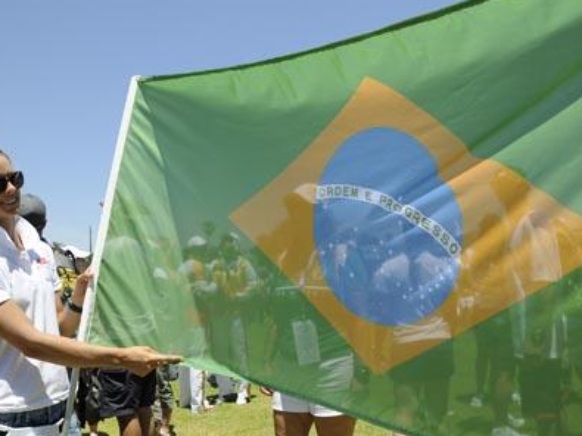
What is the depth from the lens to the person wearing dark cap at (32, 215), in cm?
482.0
